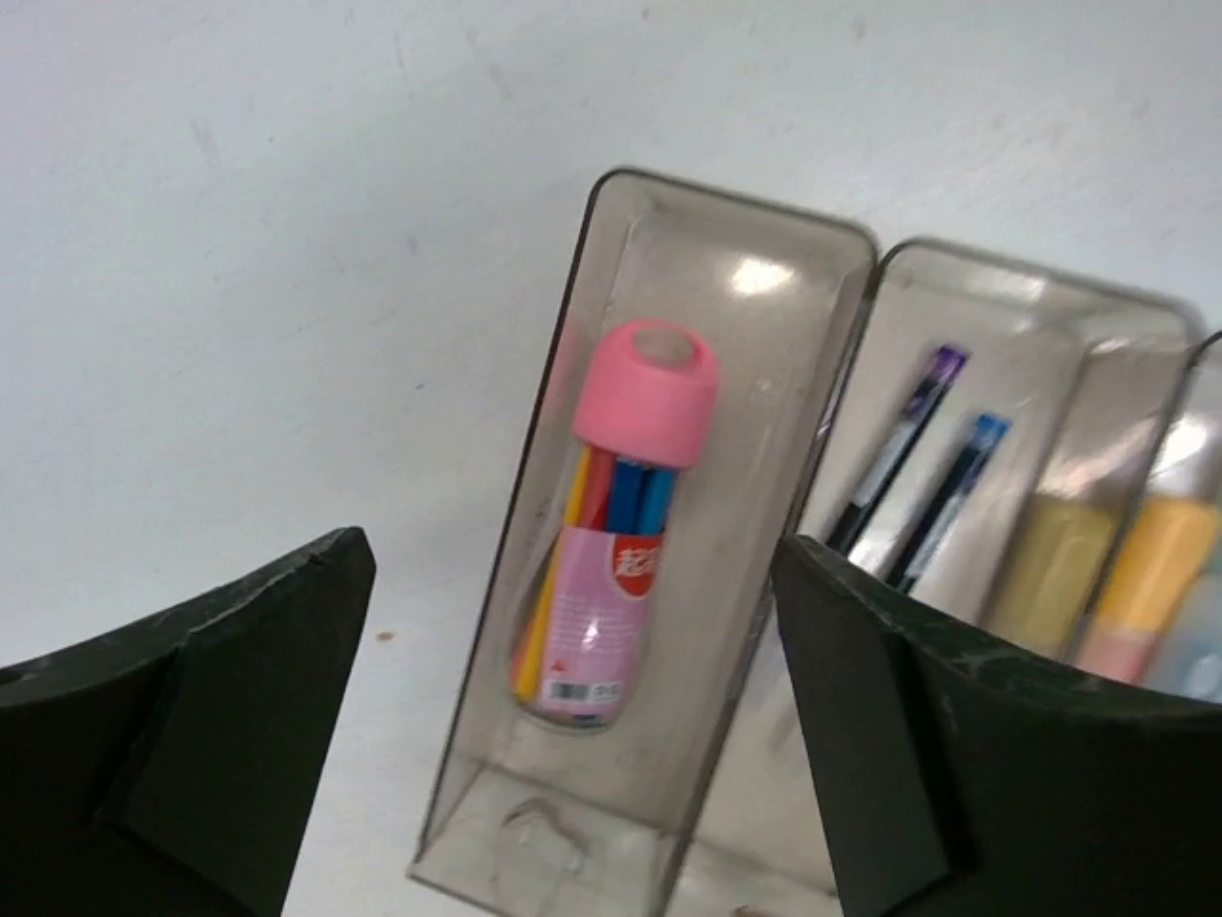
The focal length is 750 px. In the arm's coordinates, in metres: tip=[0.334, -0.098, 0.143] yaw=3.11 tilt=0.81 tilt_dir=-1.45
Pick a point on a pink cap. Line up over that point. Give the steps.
Pink cap: pixel (646, 402)
Spot straight below the gripper: (626, 496)
Offset right in the image ≈ 0.006 m
Offset up in the image ≈ 0.029 m
Image right, in the arm's axes = (cos(yaw), sin(yaw)) = (cos(3.11), sin(3.11)) = (-1.000, 0.032)
Image up, in the arm's axes = (-sin(yaw), cos(yaw)) = (-0.032, -1.000)
Move = offset right × image right + offset up × image up = 0.006 × (-1.000, 0.032) + 0.029 × (-0.032, -1.000) = (-0.007, -0.029) m
Target = tip + move = (0.334, -0.098) + (-0.007, -0.029) = (0.327, -0.127) m
Length of the move = √((-0.007)² + (-0.029)²) = 0.030 m
Lined up before moving (within 0.02 m)? 0.030 ≥ 0.02, so no
